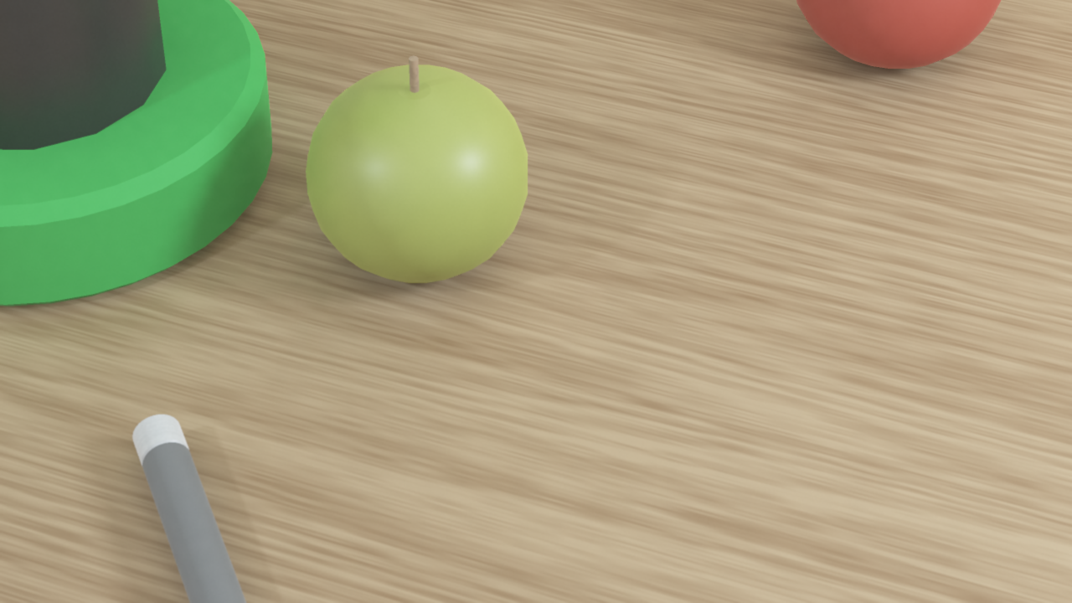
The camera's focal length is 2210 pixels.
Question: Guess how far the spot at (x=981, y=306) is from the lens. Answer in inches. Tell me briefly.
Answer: Depth: 24.0 inches.

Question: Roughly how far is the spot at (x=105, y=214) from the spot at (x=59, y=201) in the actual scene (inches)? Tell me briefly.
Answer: Close to 0.5 inches.

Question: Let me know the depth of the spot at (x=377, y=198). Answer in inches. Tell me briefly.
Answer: The camera is 22.8 inches from the spot at (x=377, y=198).

